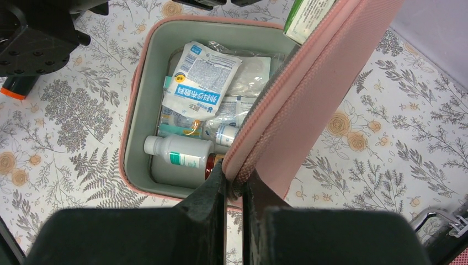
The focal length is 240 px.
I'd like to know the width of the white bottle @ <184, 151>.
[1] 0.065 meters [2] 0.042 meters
[2]

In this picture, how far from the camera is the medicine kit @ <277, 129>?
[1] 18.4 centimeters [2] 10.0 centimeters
[2]

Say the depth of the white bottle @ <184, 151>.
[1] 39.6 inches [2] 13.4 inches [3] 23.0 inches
[2]

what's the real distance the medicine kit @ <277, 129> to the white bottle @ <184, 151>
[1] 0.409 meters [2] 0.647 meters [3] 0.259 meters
[3]

